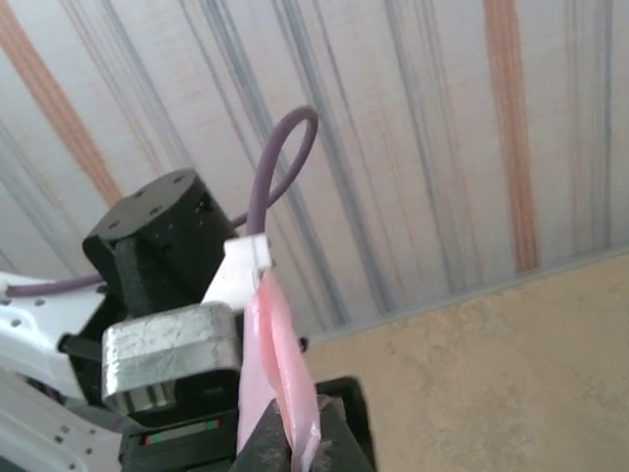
### Camera-to-spot at pixel 261,267 range? Tell me briefly.
It's 17.1 centimetres away.

### Tell me how much more distant the spot at pixel 325,304 is than the spot at pixel 377,440. Tell me briefly.
21.9 centimetres.

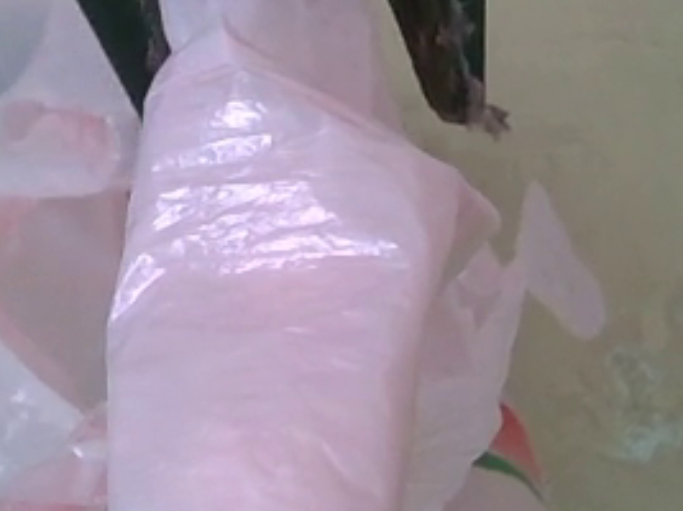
### Camera-to-spot at pixel 244,305 range? Tell me briefly.
It's 10.3 centimetres away.

### Tell me how much more distant the spot at pixel 676,77 is than the spot at pixel 287,499. Tell me briefly.
34.1 centimetres.

